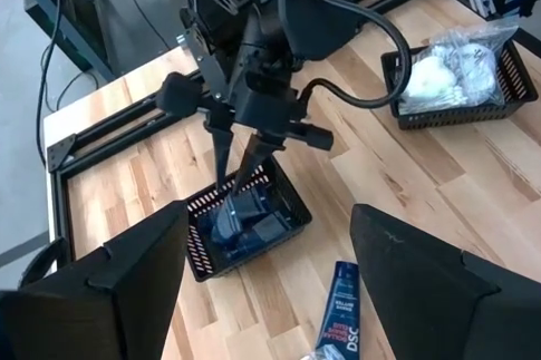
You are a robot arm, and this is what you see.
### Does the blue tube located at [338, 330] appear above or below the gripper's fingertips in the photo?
below

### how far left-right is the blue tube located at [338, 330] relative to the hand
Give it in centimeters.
9.9 centimeters to the right

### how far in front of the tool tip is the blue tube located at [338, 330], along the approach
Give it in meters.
0.209 meters

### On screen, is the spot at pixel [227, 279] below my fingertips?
yes

